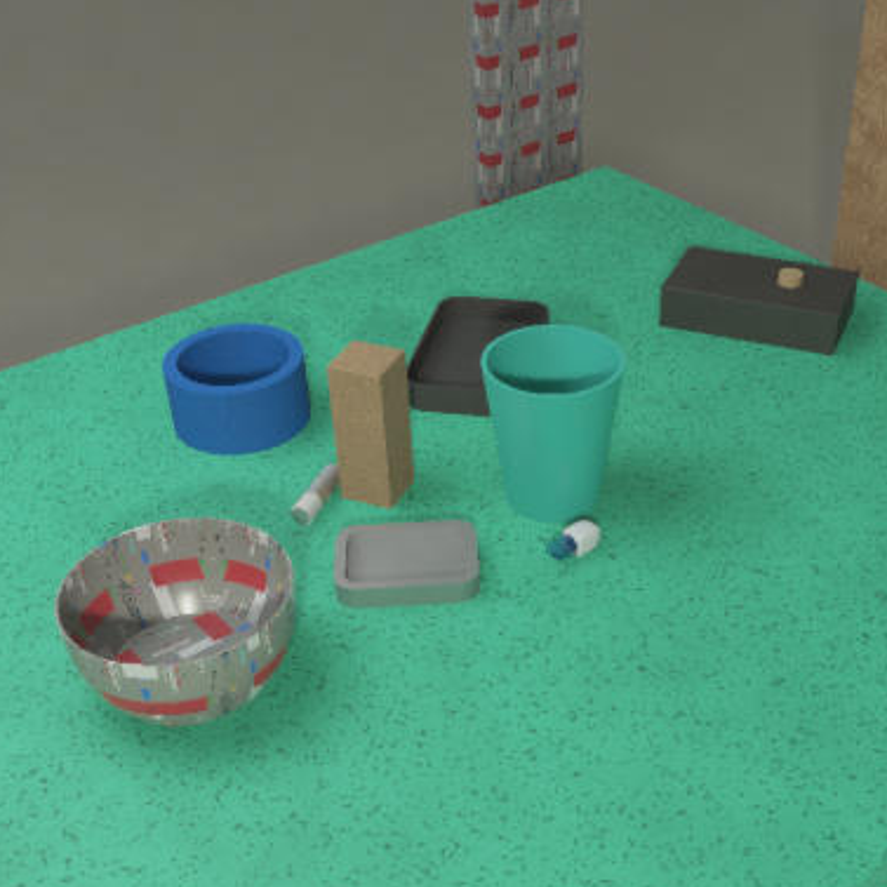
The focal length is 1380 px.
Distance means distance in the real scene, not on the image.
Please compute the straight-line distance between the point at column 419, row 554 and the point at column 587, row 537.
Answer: About 0.100 meters.
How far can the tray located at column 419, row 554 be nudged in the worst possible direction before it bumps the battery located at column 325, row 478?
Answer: About 0.031 meters.
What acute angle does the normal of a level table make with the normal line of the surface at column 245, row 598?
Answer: About 61°.
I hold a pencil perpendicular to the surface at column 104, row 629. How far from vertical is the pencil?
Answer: About 64°.
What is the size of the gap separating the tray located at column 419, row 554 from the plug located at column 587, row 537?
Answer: About 0.041 meters.
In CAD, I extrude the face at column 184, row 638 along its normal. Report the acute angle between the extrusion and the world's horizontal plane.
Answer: About 90°.
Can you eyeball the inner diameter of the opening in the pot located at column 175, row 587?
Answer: About 0.120 meters.
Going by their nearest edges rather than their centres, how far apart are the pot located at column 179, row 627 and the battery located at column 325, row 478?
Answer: About 0.080 meters.
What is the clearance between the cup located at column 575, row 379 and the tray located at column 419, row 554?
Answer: About 0.038 meters.
